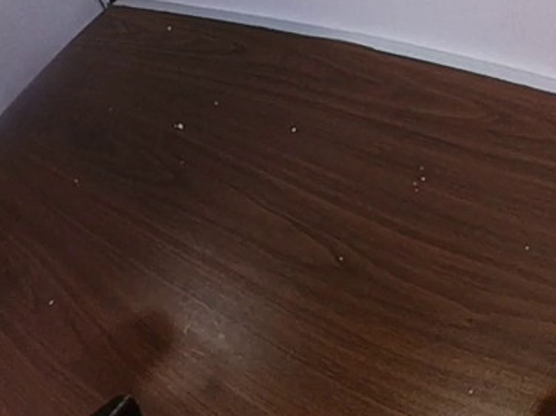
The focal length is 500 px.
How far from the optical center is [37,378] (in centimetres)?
42.9

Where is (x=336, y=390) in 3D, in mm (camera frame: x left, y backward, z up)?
(-39, -346, -133)

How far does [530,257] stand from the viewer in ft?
1.15

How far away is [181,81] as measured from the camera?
597 mm

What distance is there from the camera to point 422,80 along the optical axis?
0.48m

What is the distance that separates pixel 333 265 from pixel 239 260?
84 millimetres

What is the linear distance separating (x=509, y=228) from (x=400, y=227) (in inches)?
3.53

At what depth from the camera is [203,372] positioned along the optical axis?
385 mm

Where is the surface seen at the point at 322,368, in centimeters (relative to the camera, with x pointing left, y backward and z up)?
(-3.1, -35.9, -12.0)

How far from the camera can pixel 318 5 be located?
1.856ft

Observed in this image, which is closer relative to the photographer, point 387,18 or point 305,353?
point 305,353

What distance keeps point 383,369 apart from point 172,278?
0.20 meters

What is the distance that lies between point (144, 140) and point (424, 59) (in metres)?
0.32

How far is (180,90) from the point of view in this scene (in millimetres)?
588

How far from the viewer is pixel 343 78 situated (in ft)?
1.69

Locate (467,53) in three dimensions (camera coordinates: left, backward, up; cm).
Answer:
(-19.9, -48.6, 16.4)

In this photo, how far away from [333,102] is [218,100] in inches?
5.36

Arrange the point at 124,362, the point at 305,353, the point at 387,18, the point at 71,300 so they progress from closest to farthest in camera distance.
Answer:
the point at 305,353, the point at 124,362, the point at 71,300, the point at 387,18

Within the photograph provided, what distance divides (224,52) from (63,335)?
0.38 metres

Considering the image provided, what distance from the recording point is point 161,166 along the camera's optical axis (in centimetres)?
52.5

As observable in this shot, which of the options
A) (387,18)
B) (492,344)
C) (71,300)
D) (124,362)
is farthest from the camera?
(387,18)

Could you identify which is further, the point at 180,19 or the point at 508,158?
the point at 180,19

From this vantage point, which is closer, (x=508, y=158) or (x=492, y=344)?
(x=492, y=344)
